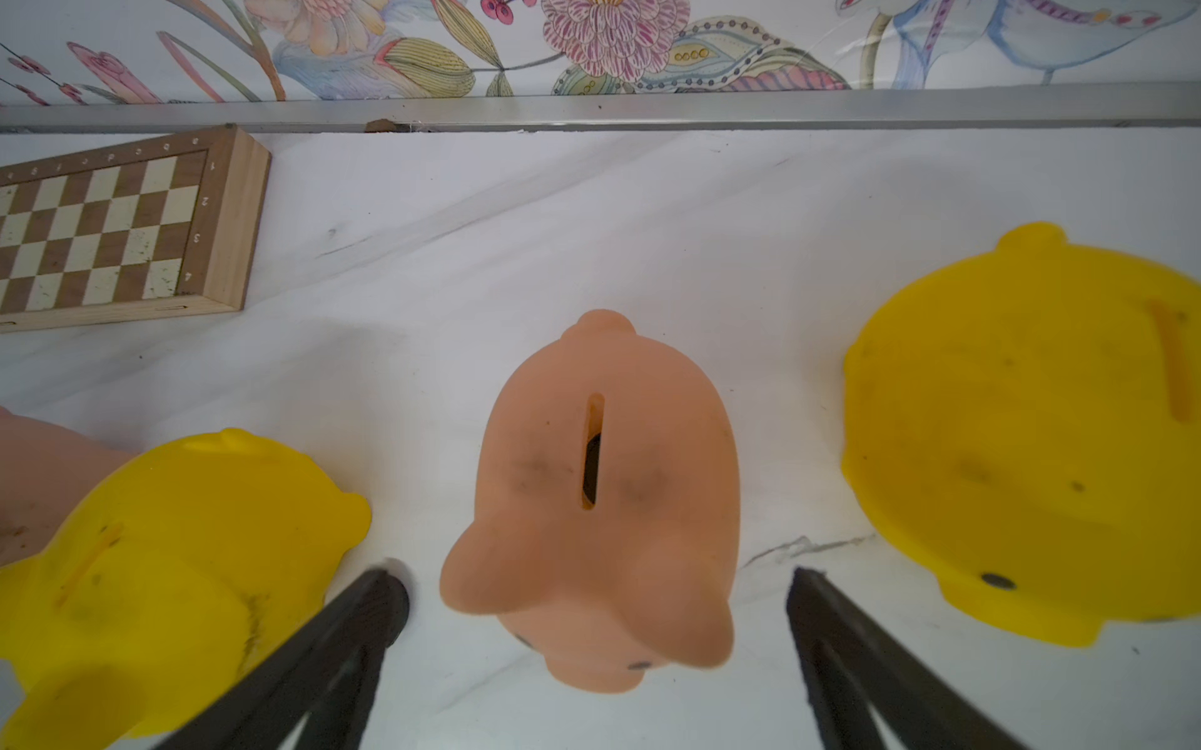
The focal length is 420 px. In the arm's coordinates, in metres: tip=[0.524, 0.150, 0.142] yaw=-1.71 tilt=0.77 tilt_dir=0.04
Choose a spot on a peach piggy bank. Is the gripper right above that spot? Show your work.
Peach piggy bank: pixel (594, 553)
Going straight down, the gripper lands at: (602, 582)
Offset right in the picture ≈ -0.003 m
Offset up in the picture ≈ 0.007 m
Picture right, in the arm's axes = (cos(yaw), sin(yaw)) = (cos(-1.71), sin(-1.71)) = (-0.139, -0.990)
Picture up, in the arm's axes = (-sin(yaw), cos(yaw)) = (0.990, -0.139)
Move = offset right × picture right + offset up × picture up = -0.003 × (-0.139, -0.990) + 0.007 × (0.990, -0.139) = (0.007, 0.002) m
Goal = tip + move = (0.524, 0.150) + (0.007, 0.002) = (0.531, 0.152) m
Distance to move = √(0.007² + 0.002²) = 0.007 m
Lined up (within 0.02 m)? 0.007 < 0.02, so yes
